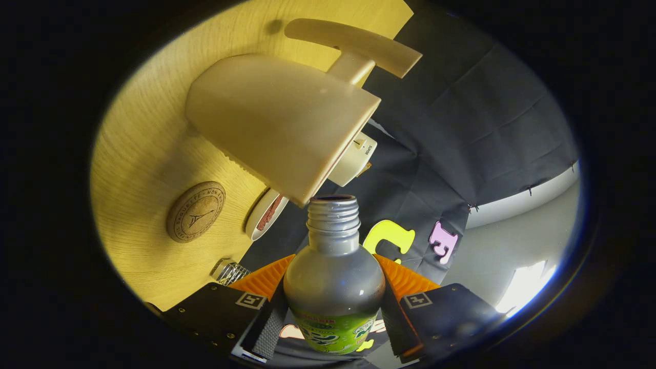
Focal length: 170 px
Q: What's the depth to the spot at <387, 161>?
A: 36.5 inches
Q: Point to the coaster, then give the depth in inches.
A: <196, 211>, 5.0 inches
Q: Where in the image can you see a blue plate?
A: This image doesn't seem to have a blue plate in it.
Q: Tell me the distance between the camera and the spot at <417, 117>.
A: 31.3 inches
